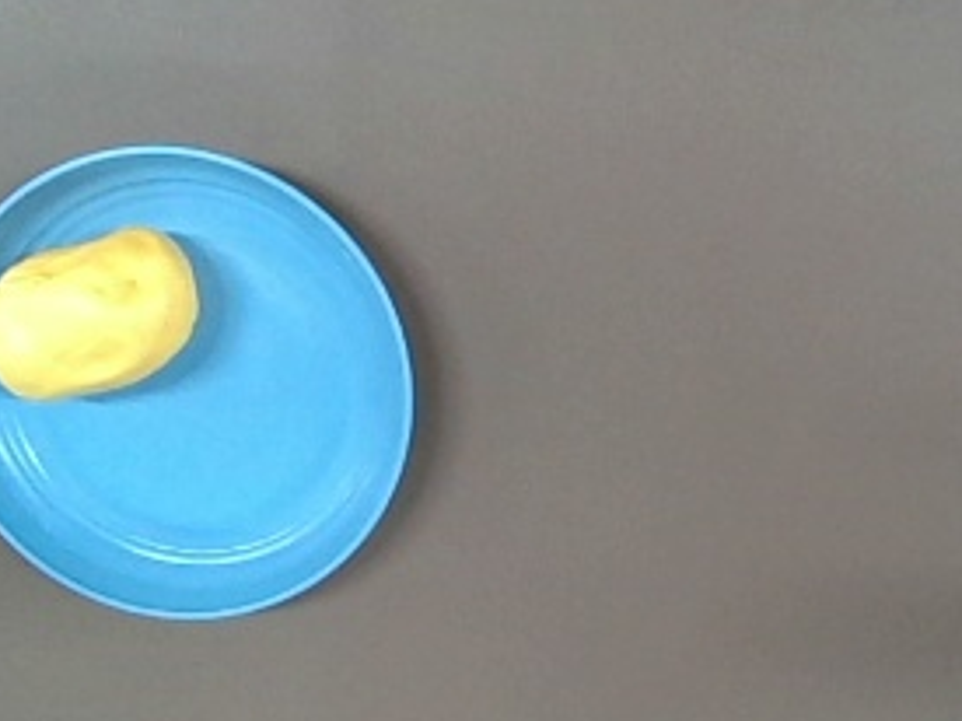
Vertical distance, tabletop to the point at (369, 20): 0 mm
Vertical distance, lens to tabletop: 561 mm
